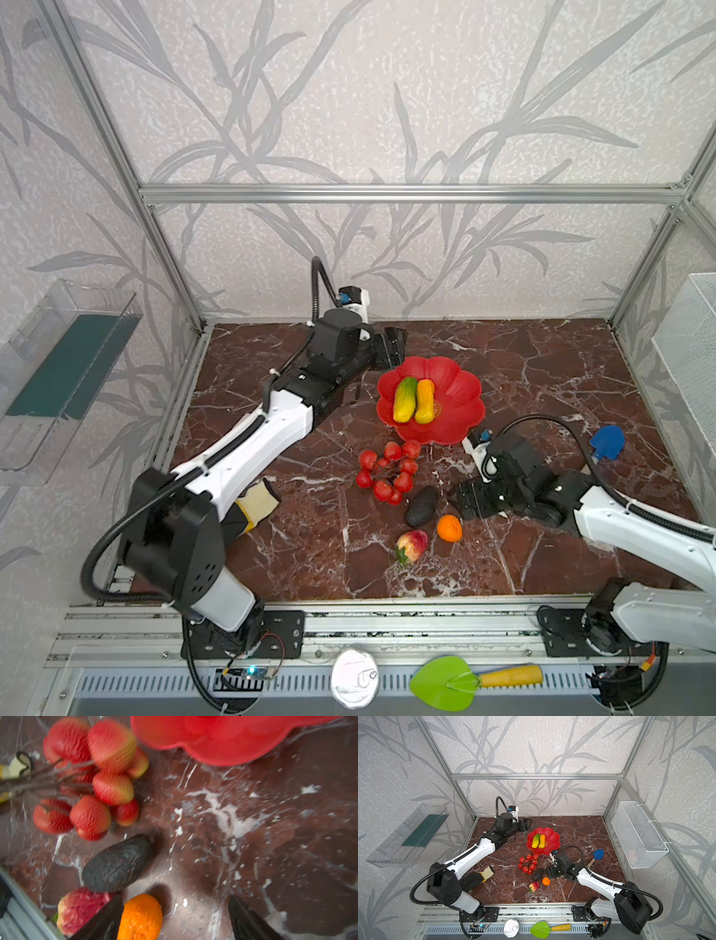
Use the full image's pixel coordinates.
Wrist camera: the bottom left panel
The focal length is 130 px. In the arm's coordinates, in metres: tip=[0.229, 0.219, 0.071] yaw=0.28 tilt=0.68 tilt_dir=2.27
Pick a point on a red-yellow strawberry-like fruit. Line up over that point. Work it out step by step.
Red-yellow strawberry-like fruit: at (77, 908)
Going straight down, the gripper lands at: (189, 880)
Offset right in the picture ~ -0.126 m
Offset up in the picture ~ -0.028 m
Picture right, in the arm's axes = (cos(yaw), sin(yaw)) = (cos(0.28), sin(0.28)) = (0.961, 0.276)
Picture up, in the arm's axes = (-sin(yaw), cos(yaw)) = (-0.276, 0.961)
Move = offset right * picture right + offset up * picture up = -0.126 * (0.961, 0.276) + (-0.028) * (-0.276, 0.961) = (-0.113, -0.062) m
Goal = tip + move = (0.229, 0.219) + (-0.113, -0.062) = (0.116, 0.157) m
Length of the move = sqrt((-0.113)**2 + (-0.062)**2) = 0.129 m
Lined up before the move (within 0.02 m)? 0.129 >= 0.02, so no
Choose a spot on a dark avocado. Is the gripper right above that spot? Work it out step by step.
Dark avocado: at (118, 863)
Going straight down, the gripper lands at: (189, 880)
Offset right in the picture ~ -0.066 m
Offset up in the picture ~ 0.022 m
Picture right, in the arm's axes = (cos(yaw), sin(yaw)) = (cos(0.28), sin(0.28)) = (0.961, 0.276)
Picture up, in the arm's axes = (-sin(yaw), cos(yaw)) = (-0.276, 0.961)
Move = offset right * picture right + offset up * picture up = -0.066 * (0.961, 0.276) + 0.022 * (-0.276, 0.961) = (-0.069, 0.003) m
Goal = tip + move = (0.229, 0.219) + (-0.069, 0.003) = (0.160, 0.222) m
Length of the move = sqrt((-0.069)**2 + 0.003**2) = 0.069 m
Lined up (within 0.02 m)? 0.069 >= 0.02, so no
